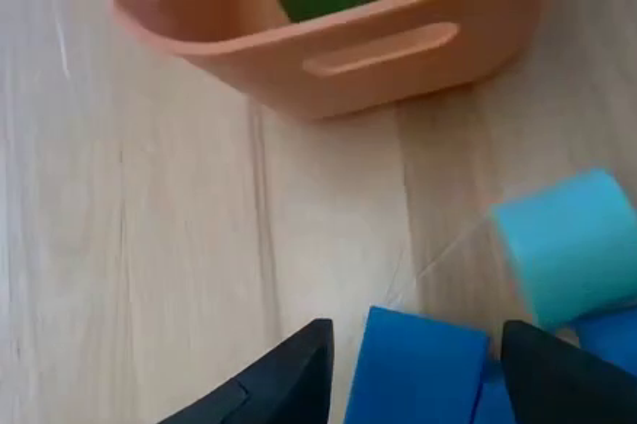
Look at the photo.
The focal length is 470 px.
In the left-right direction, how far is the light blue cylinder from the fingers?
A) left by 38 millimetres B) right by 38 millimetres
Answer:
B
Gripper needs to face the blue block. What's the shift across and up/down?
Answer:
Left by 0 millimetres, down by 11 millimetres.
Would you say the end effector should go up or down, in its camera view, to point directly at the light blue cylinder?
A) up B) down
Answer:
A
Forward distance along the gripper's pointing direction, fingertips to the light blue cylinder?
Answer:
12 millimetres.
